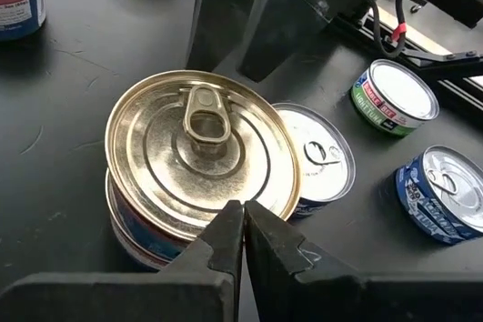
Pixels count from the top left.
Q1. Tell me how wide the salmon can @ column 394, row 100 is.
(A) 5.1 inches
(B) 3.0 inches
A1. B

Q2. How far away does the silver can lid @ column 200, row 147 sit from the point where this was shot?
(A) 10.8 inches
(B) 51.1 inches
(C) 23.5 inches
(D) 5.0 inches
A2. D

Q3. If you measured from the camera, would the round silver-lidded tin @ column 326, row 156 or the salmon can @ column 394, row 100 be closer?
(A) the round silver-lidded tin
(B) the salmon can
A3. A

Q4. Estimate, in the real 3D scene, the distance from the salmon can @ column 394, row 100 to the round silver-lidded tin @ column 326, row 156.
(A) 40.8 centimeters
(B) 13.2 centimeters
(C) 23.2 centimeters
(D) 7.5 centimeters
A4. B

